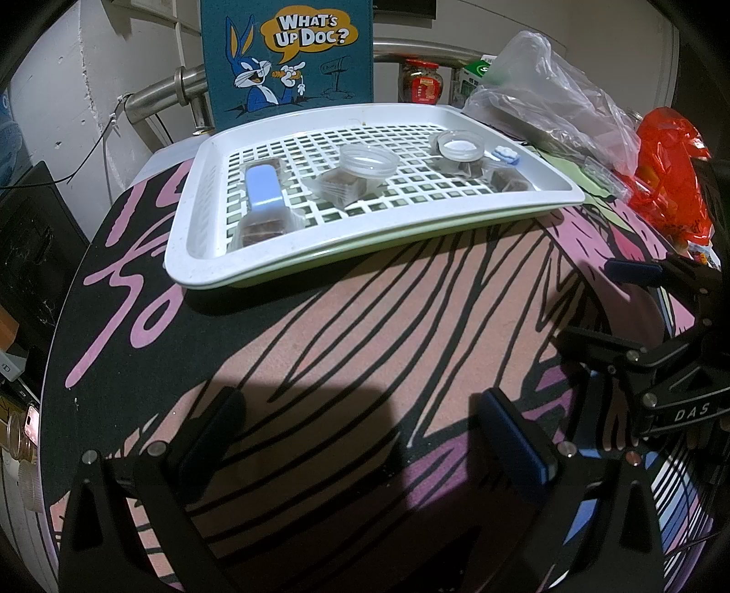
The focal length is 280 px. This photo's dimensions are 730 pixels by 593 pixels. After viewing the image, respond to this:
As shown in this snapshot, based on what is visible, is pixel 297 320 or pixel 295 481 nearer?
pixel 295 481

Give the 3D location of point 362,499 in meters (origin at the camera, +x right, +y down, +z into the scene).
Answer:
(0.001, 0.073, 0.088)

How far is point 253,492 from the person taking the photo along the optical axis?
8.8cm

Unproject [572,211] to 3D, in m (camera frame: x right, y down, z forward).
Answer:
(0.215, -0.098, 0.213)

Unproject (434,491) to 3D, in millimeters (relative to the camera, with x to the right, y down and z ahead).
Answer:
(28, 71, 89)

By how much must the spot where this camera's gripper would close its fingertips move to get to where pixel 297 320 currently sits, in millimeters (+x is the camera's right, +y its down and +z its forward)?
(-32, -28, 8)

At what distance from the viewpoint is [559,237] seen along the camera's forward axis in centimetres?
18.4

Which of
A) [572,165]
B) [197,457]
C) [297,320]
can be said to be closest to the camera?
[197,457]

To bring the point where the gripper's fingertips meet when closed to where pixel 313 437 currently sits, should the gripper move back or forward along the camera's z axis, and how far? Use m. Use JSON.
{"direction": "back", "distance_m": 0.027}

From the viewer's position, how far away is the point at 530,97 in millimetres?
289

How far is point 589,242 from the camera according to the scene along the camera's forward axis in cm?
18.4

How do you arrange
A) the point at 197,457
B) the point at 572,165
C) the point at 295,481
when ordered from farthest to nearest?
the point at 572,165 → the point at 295,481 → the point at 197,457

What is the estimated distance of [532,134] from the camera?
31.4 cm

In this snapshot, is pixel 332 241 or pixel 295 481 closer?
pixel 295 481

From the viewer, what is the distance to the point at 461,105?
454mm

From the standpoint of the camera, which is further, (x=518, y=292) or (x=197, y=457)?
(x=518, y=292)

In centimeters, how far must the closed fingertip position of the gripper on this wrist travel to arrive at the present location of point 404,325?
3.4

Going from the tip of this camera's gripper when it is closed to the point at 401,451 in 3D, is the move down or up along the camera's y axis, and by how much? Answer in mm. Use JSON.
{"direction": "down", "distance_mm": 22}

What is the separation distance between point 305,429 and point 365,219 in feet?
0.32

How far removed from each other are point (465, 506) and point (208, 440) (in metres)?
0.10

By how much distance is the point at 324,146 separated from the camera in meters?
0.25

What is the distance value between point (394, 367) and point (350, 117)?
0.30 meters

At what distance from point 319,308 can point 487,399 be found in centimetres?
9.1

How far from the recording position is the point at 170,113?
425mm

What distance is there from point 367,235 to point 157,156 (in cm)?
48.1

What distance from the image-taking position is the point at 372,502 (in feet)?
0.29

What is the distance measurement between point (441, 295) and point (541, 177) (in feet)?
0.61
